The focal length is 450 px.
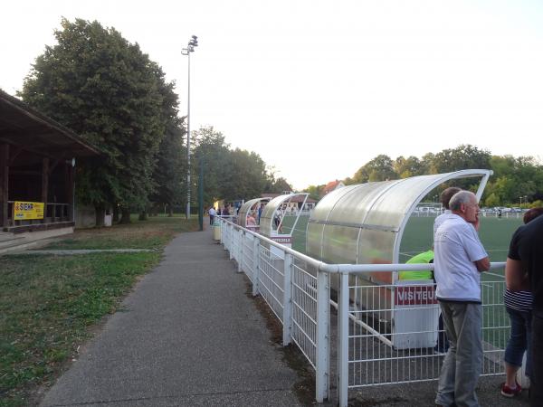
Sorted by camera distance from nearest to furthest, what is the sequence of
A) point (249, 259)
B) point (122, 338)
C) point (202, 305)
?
1. point (122, 338)
2. point (202, 305)
3. point (249, 259)

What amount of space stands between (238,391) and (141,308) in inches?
146

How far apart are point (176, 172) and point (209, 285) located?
26.5 meters

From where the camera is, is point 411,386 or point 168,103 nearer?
point 411,386

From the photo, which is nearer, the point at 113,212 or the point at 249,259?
the point at 249,259

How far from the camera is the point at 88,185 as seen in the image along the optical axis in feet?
88.9

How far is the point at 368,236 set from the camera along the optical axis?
21.4ft

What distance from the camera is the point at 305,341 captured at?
465 centimetres

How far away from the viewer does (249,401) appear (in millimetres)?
3828

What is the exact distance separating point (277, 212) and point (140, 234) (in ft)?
31.5

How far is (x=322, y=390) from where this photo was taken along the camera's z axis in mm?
3791

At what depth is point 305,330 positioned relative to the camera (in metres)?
4.58

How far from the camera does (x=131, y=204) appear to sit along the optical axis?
28.9 meters

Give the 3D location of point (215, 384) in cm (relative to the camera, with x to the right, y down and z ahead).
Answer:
(-51, 167, 417)

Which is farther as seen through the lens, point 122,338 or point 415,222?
point 415,222

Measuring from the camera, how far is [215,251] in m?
16.1

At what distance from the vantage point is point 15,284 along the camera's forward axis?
9.12 meters

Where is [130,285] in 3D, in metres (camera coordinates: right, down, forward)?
(-2.87, 1.67, 9.27)

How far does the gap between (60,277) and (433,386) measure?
27.8 ft

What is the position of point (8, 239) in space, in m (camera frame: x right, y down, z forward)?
(-9.84, 1.34, 16.98)

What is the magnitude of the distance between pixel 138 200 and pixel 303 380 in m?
26.5

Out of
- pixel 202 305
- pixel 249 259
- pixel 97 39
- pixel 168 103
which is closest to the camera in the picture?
pixel 202 305

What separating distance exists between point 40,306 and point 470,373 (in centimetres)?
640
